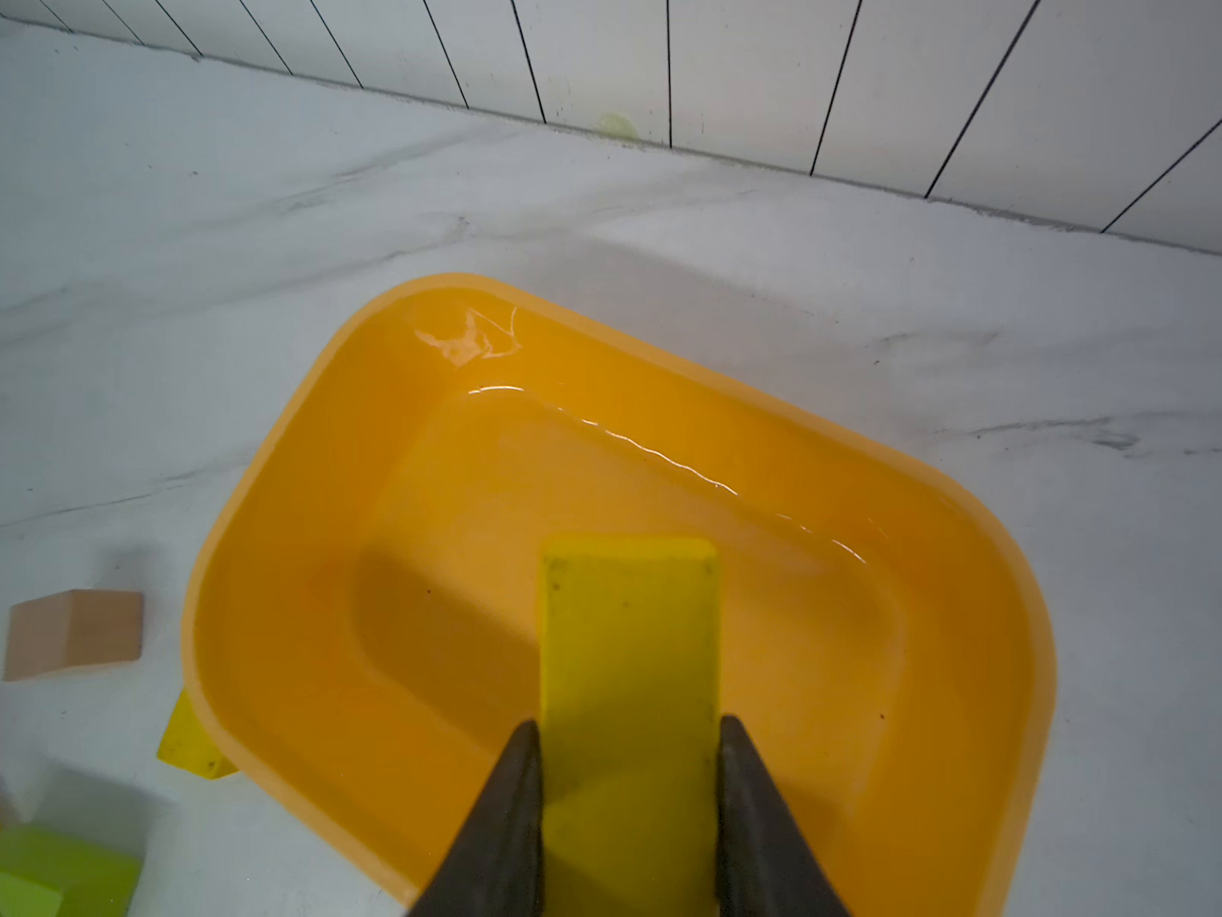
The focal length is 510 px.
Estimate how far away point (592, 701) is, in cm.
8.4
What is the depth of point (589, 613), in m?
0.084
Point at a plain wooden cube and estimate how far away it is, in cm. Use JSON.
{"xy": [73, 628], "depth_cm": 21.3}
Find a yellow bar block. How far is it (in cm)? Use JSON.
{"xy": [628, 590], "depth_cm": 8.4}
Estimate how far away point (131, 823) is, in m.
0.215
